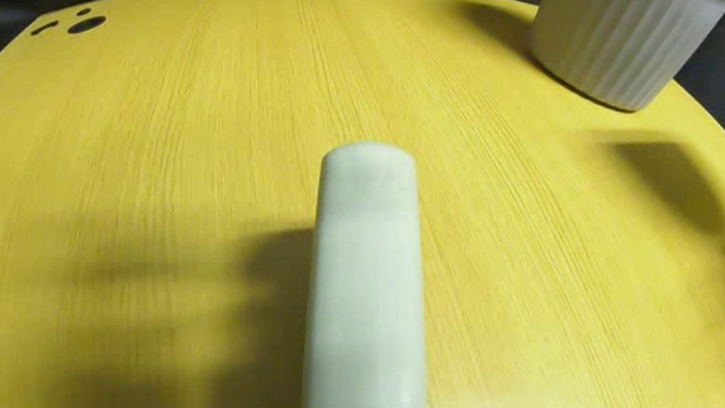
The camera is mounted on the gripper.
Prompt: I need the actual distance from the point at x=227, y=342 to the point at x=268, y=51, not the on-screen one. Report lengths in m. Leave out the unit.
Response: 0.304

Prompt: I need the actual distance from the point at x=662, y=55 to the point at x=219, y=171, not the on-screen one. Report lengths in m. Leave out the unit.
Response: 0.445

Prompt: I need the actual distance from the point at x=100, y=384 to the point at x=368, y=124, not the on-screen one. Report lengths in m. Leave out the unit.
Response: 0.252

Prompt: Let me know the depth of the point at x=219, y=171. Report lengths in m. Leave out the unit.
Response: 0.246

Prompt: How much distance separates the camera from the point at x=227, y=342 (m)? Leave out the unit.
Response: 0.174

